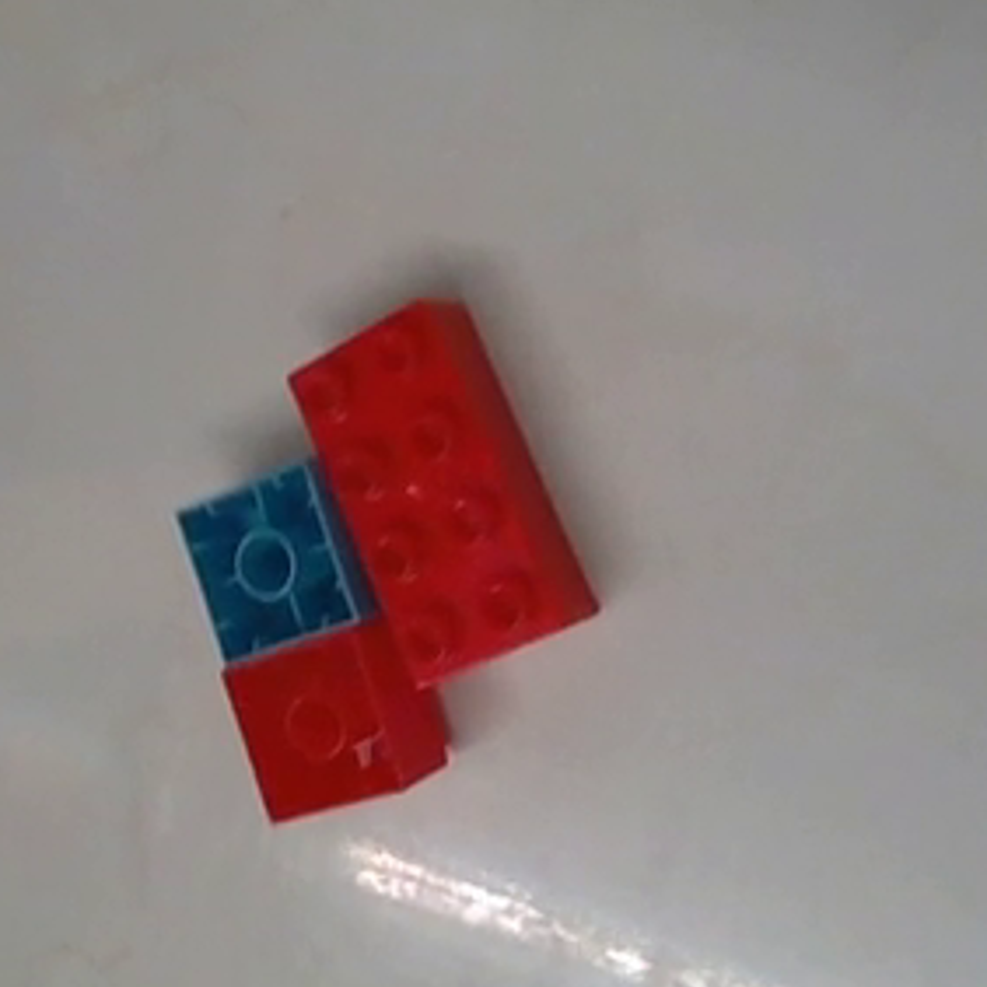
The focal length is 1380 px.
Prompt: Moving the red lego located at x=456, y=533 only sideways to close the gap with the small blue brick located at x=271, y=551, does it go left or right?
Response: Left.

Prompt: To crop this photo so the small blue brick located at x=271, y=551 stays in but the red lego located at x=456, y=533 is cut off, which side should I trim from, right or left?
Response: Right.

